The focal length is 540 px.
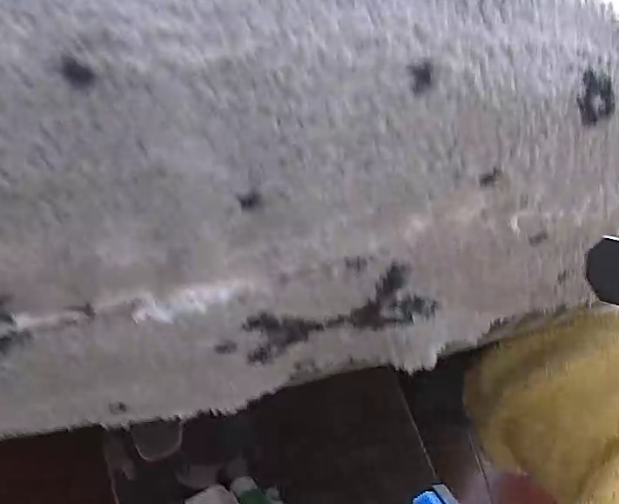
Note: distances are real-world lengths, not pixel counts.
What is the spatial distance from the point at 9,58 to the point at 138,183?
0.177ft

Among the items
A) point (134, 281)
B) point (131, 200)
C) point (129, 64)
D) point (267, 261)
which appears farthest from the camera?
point (267, 261)

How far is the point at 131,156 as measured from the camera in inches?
5.73

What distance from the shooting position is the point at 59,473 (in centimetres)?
39.6

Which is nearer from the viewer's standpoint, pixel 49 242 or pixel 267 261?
pixel 49 242

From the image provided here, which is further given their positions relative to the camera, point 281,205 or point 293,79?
point 281,205

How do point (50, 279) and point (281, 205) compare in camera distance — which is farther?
point (281, 205)

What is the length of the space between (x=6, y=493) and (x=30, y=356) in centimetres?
28.7

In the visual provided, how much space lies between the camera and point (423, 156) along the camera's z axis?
20.4cm

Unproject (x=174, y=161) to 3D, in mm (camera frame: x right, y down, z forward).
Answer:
(-39, -27, 154)

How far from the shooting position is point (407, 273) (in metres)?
0.24

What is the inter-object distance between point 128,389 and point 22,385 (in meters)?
0.05

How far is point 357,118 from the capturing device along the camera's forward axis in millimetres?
177

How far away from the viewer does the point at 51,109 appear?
0.13 m

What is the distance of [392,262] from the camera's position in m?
0.23

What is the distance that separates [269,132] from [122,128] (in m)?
0.05

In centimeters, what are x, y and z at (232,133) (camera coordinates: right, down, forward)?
(-2.2, -3.6, 15.8)

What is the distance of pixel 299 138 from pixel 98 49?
0.07m

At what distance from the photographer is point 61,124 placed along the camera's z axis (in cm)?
12.9

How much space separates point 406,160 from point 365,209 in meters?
0.03

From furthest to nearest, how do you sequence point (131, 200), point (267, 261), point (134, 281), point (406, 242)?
point (406, 242) > point (267, 261) > point (134, 281) > point (131, 200)

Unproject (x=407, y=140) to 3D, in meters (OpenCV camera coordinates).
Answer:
(0.037, -0.041, 0.195)

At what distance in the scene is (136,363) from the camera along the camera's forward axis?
0.21m
